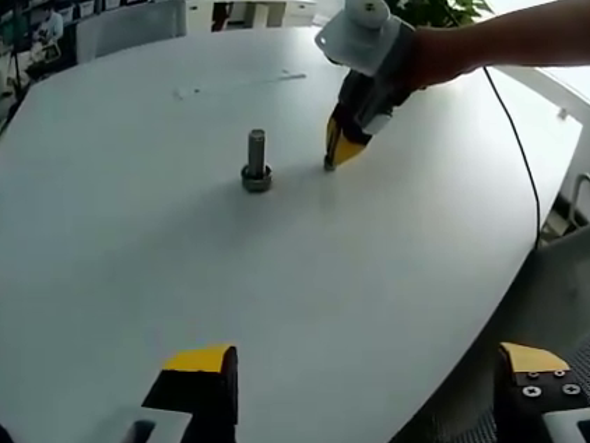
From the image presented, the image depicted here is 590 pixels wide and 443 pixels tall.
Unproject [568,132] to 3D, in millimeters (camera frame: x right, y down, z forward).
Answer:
(1142, -402, 818)

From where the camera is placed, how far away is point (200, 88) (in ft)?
1.746

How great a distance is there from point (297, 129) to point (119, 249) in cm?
30.3

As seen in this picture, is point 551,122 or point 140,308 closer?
point 140,308

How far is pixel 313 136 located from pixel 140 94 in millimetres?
386

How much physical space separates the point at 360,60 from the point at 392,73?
0.038m

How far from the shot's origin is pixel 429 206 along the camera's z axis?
13.48 inches

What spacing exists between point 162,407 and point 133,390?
0.149 m

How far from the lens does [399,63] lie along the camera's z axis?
0.239 m

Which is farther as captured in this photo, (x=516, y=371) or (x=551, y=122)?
(x=551, y=122)

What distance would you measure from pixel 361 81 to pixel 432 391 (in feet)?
1.037

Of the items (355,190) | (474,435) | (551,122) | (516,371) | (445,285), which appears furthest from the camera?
(551,122)

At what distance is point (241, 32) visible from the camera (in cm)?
96.6

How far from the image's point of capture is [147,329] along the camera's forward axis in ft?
0.686

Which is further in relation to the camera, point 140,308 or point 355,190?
point 355,190

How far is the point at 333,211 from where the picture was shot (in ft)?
1.047

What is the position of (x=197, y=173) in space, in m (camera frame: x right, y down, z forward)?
(-0.120, -0.057, 0.346)

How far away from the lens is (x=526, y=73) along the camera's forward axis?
5.579 ft

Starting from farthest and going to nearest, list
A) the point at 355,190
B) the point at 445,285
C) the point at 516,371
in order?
the point at 355,190
the point at 445,285
the point at 516,371

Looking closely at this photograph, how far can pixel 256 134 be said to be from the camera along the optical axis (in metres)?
0.292

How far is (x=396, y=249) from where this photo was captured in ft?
0.947

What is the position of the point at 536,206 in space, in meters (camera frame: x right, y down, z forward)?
(0.399, -0.027, 0.375)

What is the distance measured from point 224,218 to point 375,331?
182mm
